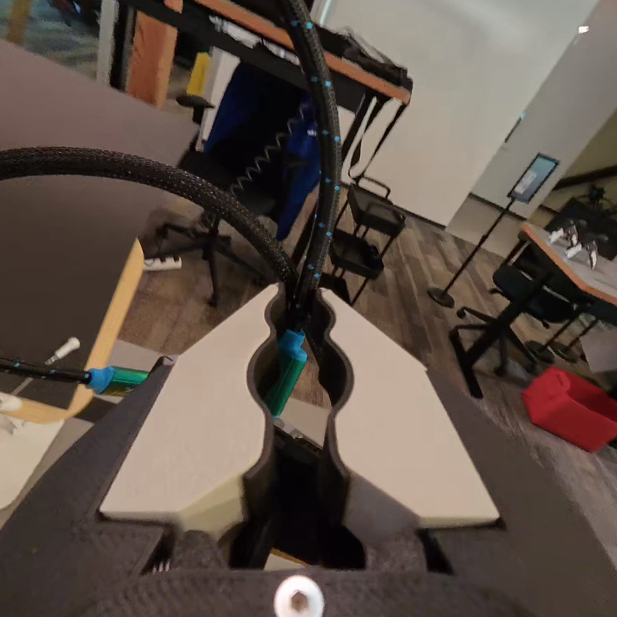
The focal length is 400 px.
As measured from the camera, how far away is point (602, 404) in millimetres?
2426

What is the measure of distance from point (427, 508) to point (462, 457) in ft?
0.045

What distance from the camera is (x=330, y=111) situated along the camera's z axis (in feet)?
0.381

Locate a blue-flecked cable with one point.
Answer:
(315,69)

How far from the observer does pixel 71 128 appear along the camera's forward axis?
0.498m

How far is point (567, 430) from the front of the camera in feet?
7.686

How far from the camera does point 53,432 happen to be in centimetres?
54.8

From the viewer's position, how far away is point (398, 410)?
8.3cm

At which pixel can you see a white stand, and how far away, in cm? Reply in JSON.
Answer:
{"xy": [10, 470], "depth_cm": 48.9}

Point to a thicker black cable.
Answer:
(37, 162)

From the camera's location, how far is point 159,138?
1.788 feet

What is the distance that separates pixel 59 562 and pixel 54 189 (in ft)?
1.621

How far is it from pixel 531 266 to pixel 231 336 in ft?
10.386

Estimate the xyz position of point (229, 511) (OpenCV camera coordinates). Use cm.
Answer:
(-1.4, 3.5, 6.6)

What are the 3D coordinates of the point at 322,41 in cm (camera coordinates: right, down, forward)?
(4.2, -89.4, 140.9)

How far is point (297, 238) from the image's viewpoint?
123.12 inches
